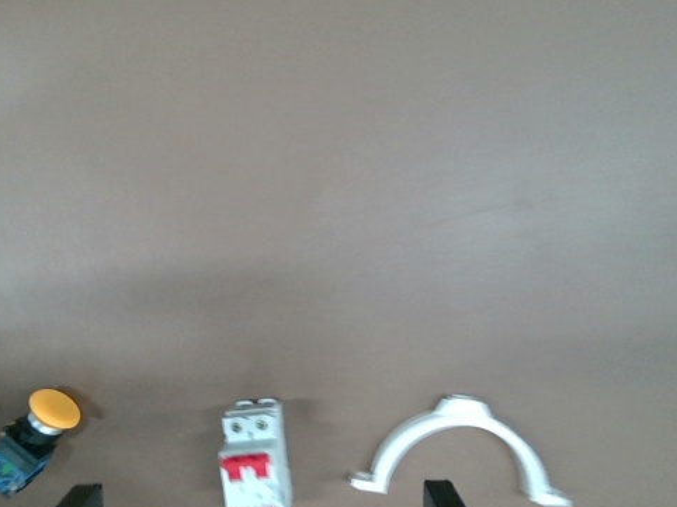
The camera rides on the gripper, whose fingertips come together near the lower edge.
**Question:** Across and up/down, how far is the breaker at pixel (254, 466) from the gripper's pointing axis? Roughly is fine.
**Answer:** Left by 2 cm and down by 7 cm

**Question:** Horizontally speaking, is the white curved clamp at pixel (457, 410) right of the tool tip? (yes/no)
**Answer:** Yes

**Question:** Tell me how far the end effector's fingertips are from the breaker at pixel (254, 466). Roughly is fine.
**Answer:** approx 19 cm

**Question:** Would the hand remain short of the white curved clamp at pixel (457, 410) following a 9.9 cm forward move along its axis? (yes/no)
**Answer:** Yes

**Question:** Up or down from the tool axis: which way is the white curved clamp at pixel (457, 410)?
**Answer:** Down

